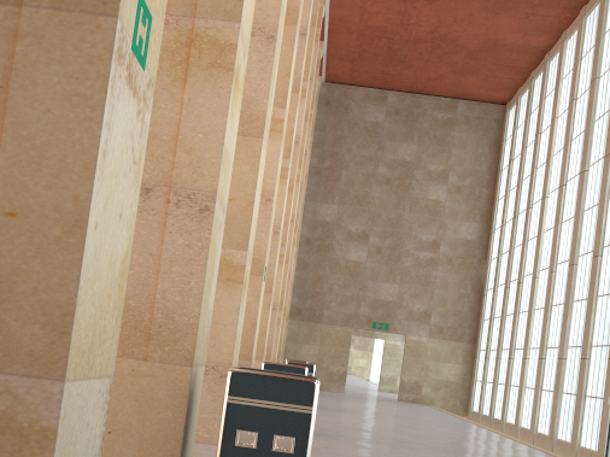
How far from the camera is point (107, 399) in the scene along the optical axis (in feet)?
23.6

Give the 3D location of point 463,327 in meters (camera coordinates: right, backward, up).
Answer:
(8.87, -59.59, -5.54)

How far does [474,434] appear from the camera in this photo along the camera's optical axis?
34.1 m

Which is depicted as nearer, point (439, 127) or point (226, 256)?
point (226, 256)

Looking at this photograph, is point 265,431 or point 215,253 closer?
point 265,431

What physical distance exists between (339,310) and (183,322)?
47505mm

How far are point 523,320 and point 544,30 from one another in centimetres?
1281

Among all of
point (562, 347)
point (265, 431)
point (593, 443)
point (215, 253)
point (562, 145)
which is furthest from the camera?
point (562, 145)

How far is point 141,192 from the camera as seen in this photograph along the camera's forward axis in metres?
12.7

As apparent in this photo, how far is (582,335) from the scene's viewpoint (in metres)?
37.1

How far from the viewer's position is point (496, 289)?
55681mm

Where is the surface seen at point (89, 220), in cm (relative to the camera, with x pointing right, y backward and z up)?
(-120, -597, 5)

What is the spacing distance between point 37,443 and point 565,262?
123 feet

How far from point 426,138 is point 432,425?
1063 inches

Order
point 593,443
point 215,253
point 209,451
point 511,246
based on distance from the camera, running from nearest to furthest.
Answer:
1. point 215,253
2. point 209,451
3. point 593,443
4. point 511,246

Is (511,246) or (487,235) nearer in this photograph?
(511,246)

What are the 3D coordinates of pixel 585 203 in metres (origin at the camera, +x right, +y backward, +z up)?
(10.30, -39.51, 0.91)

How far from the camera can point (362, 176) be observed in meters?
60.6

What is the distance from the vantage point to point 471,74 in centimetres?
5578

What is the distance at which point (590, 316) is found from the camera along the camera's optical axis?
3600 centimetres

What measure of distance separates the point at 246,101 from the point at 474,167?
4252 centimetres

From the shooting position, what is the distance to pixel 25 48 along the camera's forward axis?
6054mm

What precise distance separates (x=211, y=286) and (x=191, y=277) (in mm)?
878
